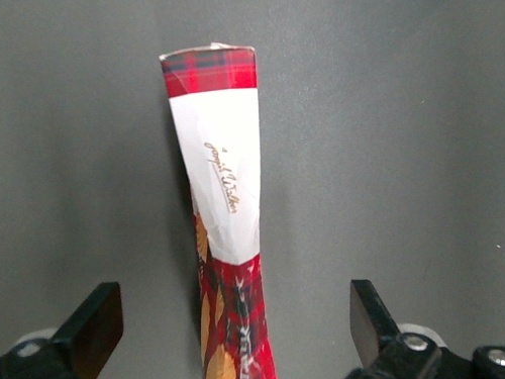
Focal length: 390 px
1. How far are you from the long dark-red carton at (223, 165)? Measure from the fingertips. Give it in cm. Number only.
5.0
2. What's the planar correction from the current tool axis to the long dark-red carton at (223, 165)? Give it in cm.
left by 0.4, up by 4.8
